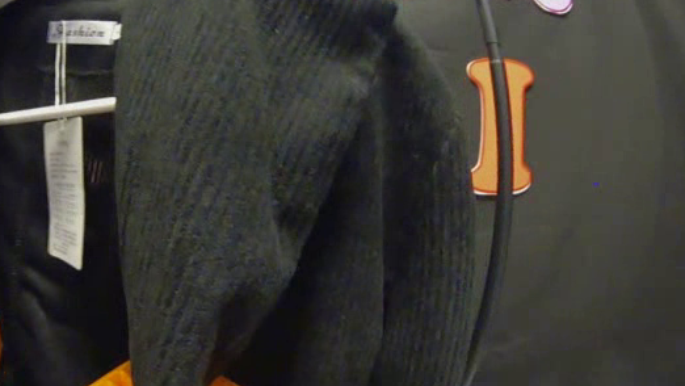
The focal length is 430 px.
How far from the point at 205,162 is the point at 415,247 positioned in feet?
0.310

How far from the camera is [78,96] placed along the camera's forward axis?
199 mm

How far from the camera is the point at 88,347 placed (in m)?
0.238

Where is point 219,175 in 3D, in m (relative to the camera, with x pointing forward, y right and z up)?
(0.105, -0.032, 0.005)

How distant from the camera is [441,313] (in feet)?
0.527

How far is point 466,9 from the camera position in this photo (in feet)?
2.711

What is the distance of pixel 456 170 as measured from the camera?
160mm

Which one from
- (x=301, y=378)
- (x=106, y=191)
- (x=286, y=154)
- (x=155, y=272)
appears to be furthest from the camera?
(x=106, y=191)

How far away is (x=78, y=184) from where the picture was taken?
20.4cm

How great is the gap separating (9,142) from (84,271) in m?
0.110

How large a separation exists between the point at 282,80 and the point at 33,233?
0.213m

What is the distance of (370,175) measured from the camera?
0.160m

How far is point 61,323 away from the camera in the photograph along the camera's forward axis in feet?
0.745

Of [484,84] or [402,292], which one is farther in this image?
[484,84]

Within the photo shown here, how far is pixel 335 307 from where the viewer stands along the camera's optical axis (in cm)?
15.6

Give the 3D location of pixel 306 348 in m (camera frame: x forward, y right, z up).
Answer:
(0.156, -0.009, -0.068)

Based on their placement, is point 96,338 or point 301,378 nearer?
point 301,378

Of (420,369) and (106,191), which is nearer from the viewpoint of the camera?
(420,369)

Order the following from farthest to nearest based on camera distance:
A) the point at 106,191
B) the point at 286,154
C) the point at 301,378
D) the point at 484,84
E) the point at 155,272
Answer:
1. the point at 484,84
2. the point at 106,191
3. the point at 301,378
4. the point at 286,154
5. the point at 155,272

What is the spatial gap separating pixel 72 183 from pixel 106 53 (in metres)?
0.091

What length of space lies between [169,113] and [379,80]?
0.089 metres

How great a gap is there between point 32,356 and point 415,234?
0.900 feet

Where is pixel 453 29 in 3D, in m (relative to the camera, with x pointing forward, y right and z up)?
(0.822, 0.270, 0.367)
